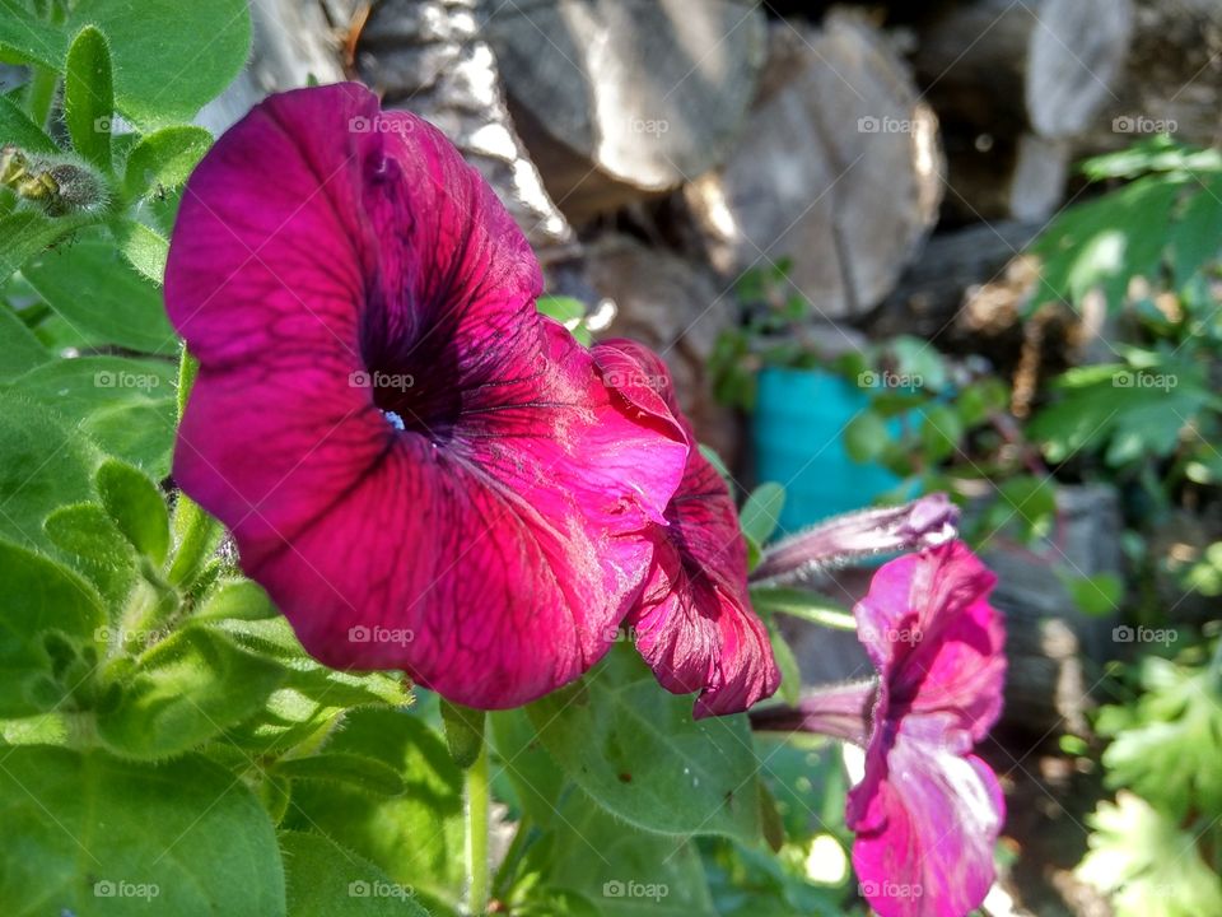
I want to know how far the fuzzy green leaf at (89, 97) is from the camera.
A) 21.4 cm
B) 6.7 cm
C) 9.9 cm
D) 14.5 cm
A) 21.4 cm
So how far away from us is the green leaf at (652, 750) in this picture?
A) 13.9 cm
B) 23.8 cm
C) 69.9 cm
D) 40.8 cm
B) 23.8 cm
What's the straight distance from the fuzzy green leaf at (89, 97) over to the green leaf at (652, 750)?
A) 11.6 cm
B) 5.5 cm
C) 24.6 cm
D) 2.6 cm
A) 11.6 cm
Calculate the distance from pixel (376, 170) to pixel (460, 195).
1.8 cm.
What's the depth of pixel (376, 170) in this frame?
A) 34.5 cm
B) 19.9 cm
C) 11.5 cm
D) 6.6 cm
B) 19.9 cm
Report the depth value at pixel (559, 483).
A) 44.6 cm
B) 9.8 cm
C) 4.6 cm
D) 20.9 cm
D) 20.9 cm
